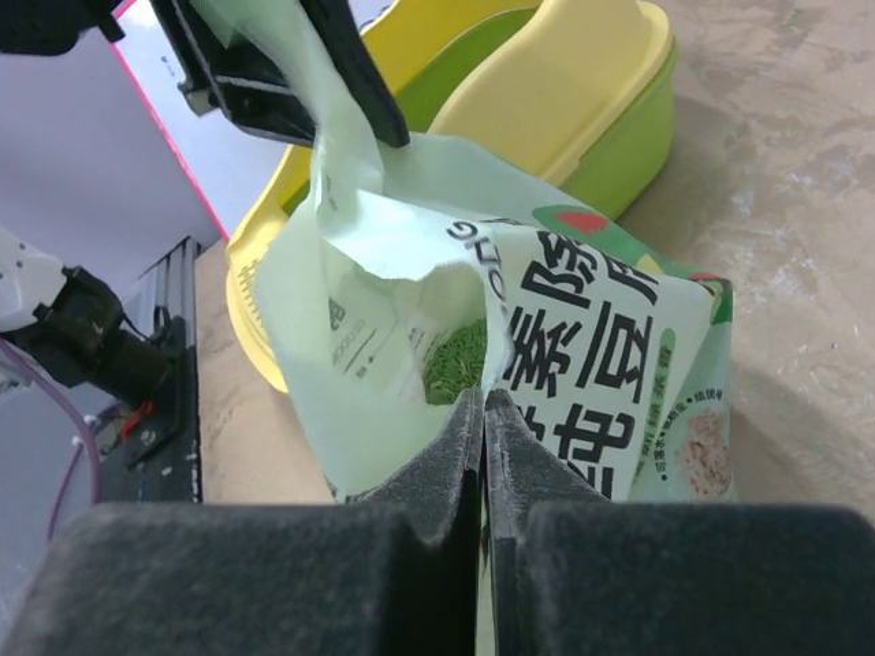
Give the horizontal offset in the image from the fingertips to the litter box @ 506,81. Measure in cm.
1.0 centimeters right
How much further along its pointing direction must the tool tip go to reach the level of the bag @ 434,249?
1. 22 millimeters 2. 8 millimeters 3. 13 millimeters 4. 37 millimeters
4
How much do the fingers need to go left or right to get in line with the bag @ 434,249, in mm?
14 millimeters left
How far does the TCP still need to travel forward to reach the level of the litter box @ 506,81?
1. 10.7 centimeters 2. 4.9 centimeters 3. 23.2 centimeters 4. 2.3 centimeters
3
